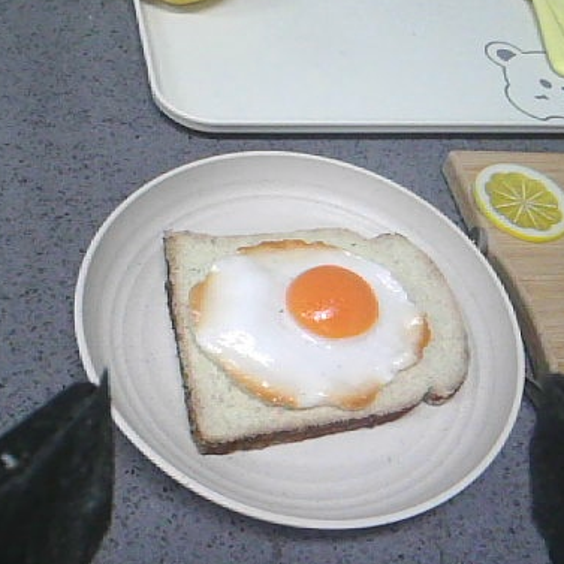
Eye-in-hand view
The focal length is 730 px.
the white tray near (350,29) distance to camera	0.543 meters
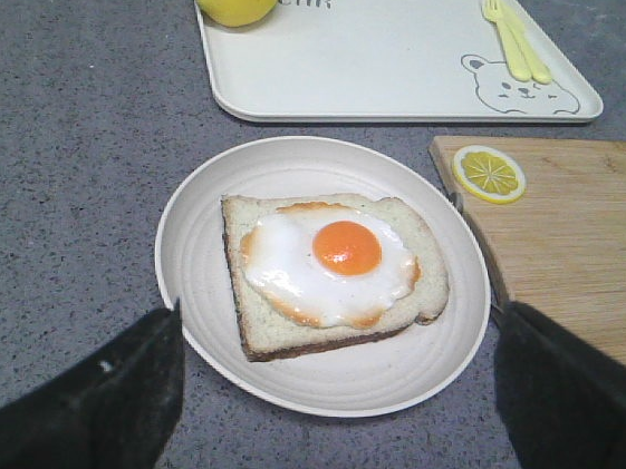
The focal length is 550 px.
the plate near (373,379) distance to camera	0.303 meters
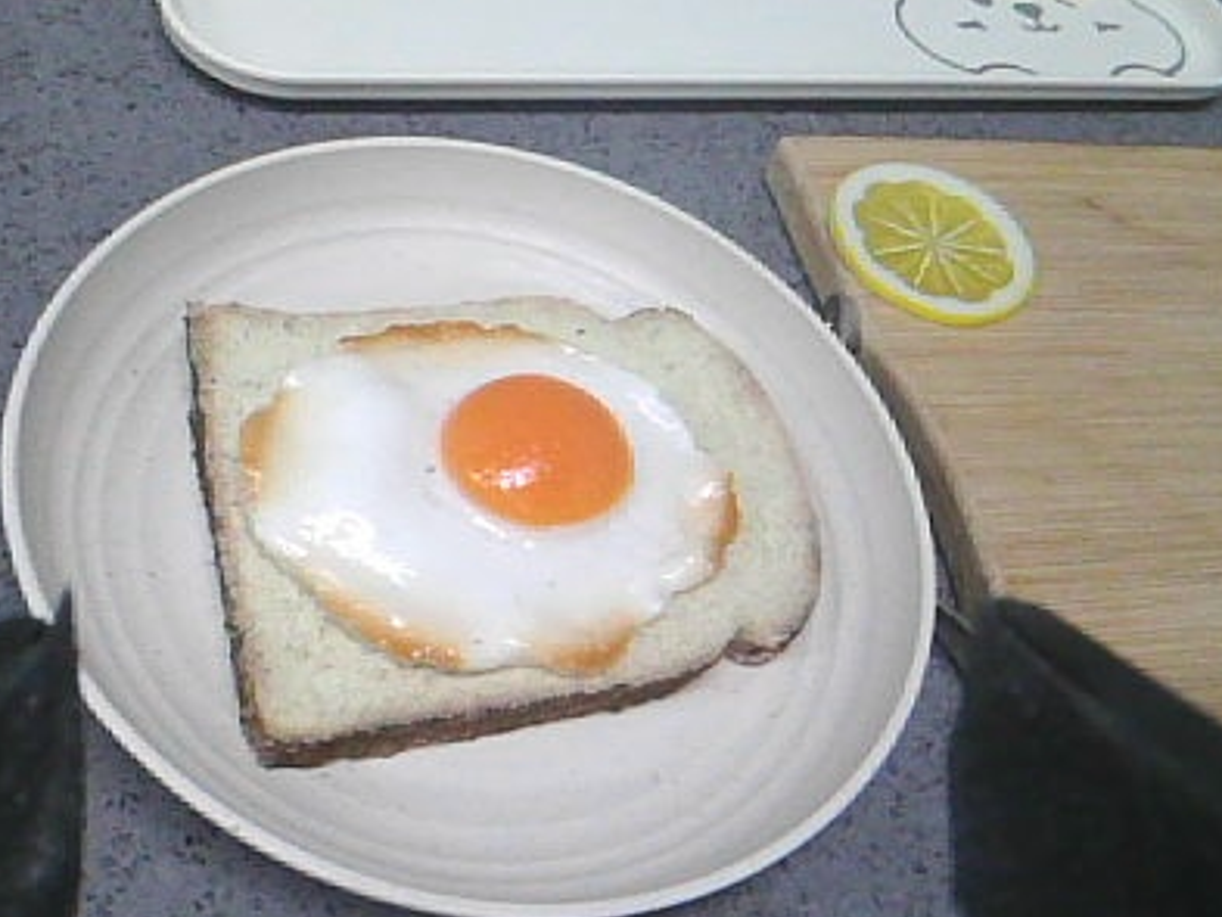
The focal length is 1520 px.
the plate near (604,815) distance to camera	0.303 meters
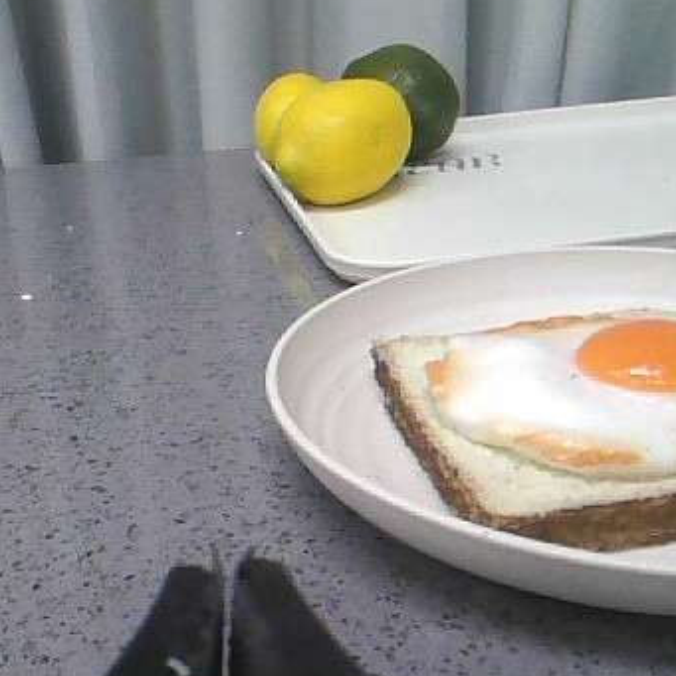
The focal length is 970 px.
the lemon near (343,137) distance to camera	0.498 meters
